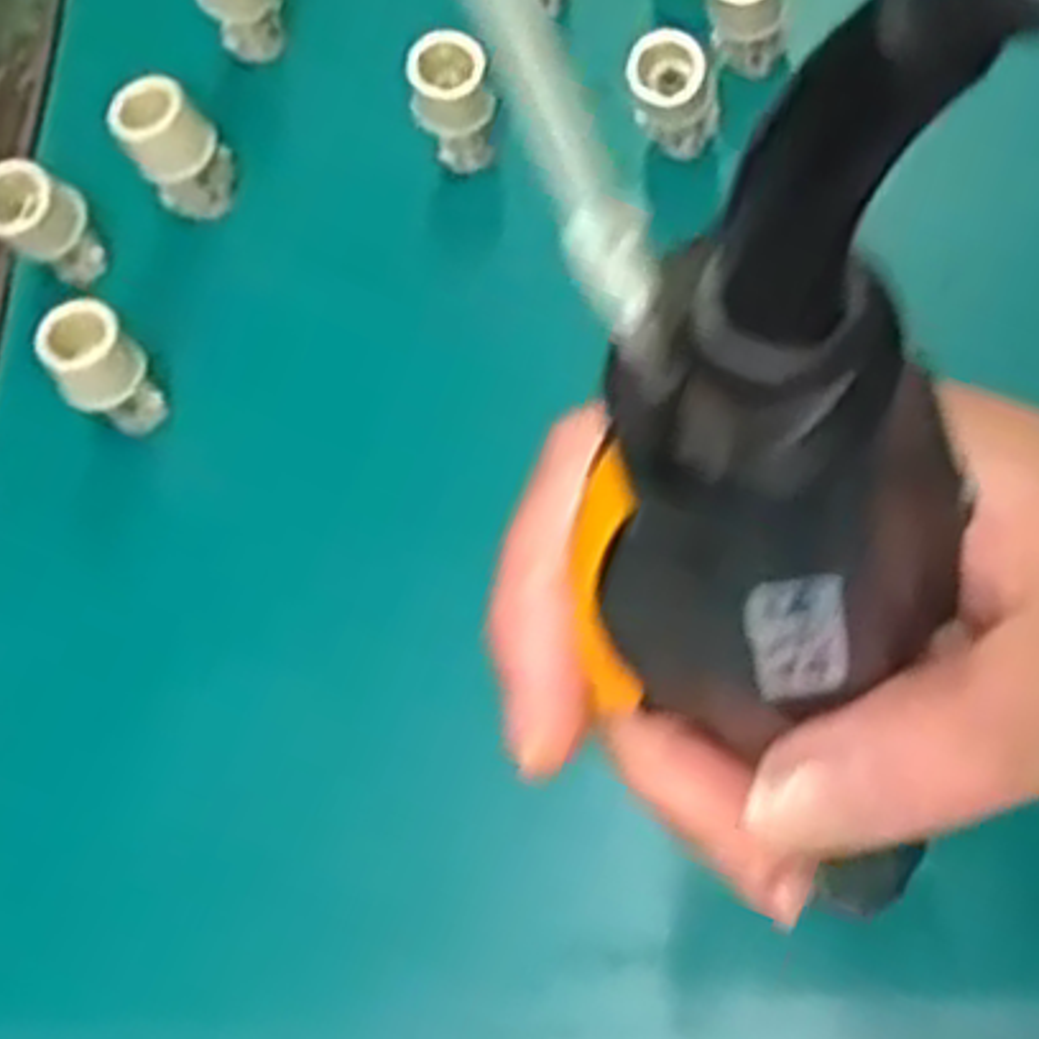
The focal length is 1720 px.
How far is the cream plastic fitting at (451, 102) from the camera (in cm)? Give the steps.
Endpoints: (435, 29), (470, 177)
Actual size ≈ 3.9 cm
Size in pixels = √((470 - 435)² + (177 - 29)²) = 152 px
Depth = focal length × actual size / size in pixels = 1720 × 3.9 / 152 = 44.1 cm
